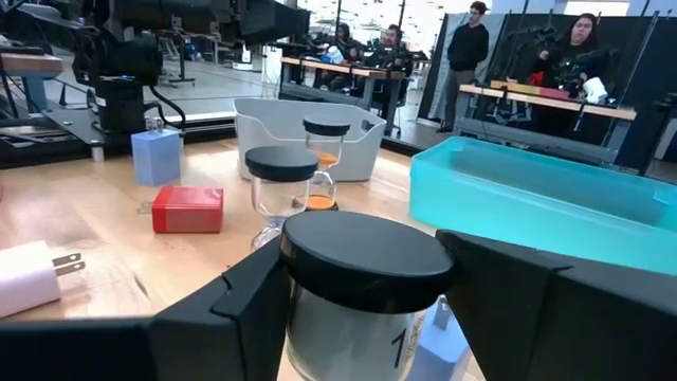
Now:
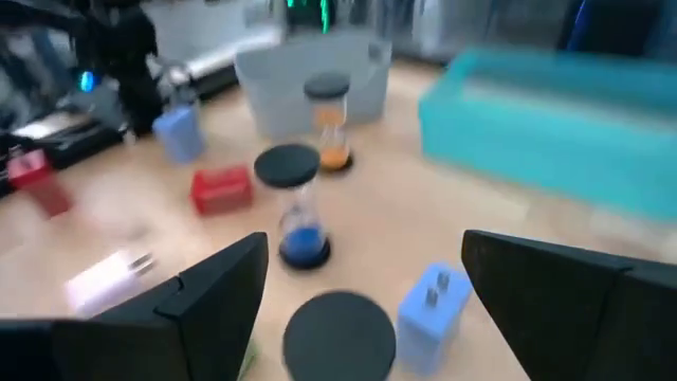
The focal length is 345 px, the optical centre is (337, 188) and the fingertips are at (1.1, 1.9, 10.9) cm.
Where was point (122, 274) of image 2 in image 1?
[36, 269]
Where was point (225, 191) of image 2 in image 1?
[195, 206]
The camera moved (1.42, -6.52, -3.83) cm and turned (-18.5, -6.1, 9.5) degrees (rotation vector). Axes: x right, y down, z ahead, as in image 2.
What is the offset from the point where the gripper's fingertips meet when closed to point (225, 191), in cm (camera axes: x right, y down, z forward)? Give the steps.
In image 1: (195, 206)
Lens distortion: small
Corrected for the turn = (195, 206) rotated by (18.5, 6.1, -9.5) degrees = (229, 115)
Shift in y = 115 - 191 = -76 px
Pixels from centre = 115 - 188 = -73 px
Depth = (focal length * move down - pixels from centre * move ahead) / shift = (345 * (-6.52) - (-73) * (-3.83)) / (-76) = (-2249.4 - 279.59) / (-76) = -2528.99 / (-76) = 33.3 cm
Right of the camera = (x - centre x) * depth / focal length = (225 - 337) * 33.3 / 345 = -10.8 cm
Down from the camera = (y - centre y) * depth / focal length = (191 - 188) * 33.3 / 345 = 0.3 cm
Offset = (right, down, depth) - fingertips = (-10.8, 0.3, 33.3) - (1.1, 1.9, 10.9) = (-11.9, -1.6, 22.4) cm
If I closed now, would that point be between the fingertips? no
